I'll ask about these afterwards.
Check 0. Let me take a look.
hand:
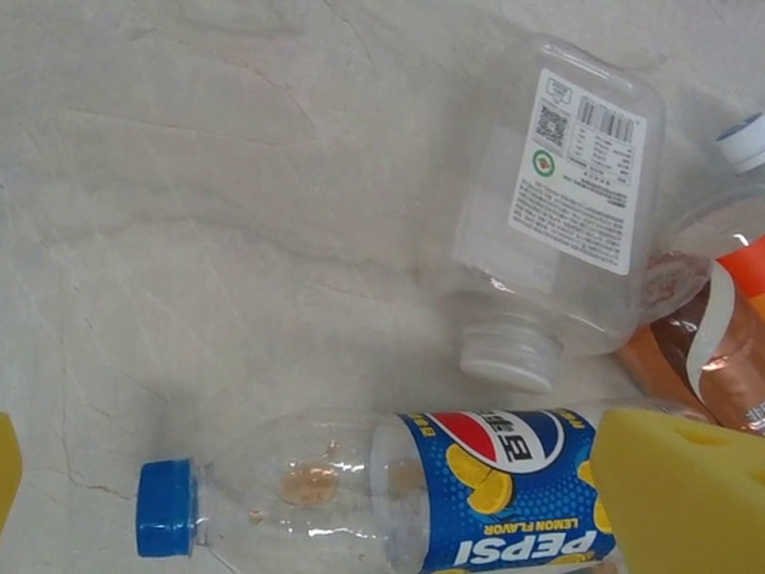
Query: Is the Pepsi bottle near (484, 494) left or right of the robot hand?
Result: right
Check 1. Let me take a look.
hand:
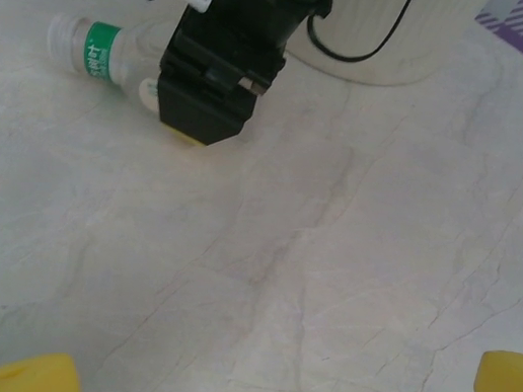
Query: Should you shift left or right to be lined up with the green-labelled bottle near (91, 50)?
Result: left
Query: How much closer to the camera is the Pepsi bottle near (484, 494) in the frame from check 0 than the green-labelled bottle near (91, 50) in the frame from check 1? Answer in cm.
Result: 8.1 centimetres
